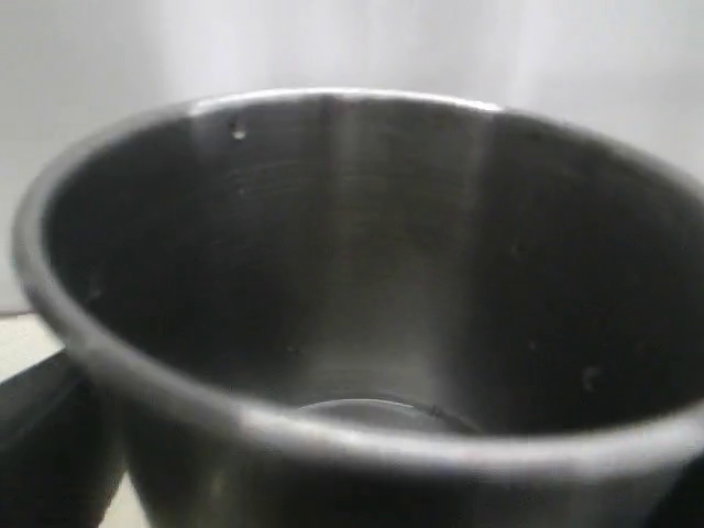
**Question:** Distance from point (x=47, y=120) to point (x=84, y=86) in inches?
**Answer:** 0.8

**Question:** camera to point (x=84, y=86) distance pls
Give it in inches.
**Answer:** 8.6

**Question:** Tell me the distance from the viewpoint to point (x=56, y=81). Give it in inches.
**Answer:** 8.5

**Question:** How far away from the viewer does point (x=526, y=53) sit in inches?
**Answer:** 10.4

